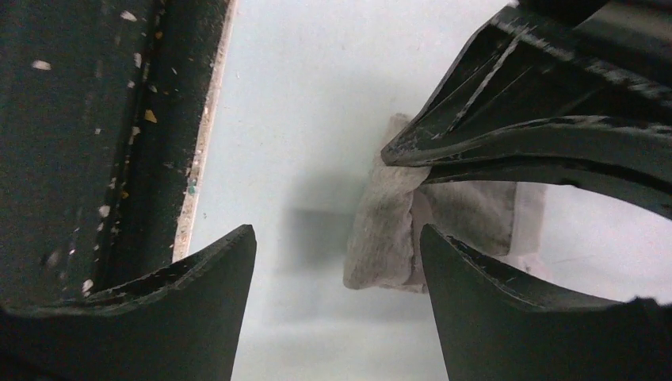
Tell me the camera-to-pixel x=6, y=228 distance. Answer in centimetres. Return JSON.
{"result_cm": 13.1}
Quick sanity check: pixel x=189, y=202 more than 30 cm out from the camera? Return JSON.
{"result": false}
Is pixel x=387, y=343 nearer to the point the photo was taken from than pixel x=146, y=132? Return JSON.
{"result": false}
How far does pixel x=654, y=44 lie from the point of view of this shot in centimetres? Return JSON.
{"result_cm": 8.8}
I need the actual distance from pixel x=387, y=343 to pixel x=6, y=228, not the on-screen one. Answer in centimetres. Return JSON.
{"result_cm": 20.0}
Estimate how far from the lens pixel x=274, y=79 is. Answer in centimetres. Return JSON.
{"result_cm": 17.7}
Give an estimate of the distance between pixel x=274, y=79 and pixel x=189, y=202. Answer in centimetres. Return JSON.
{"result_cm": 7.6}
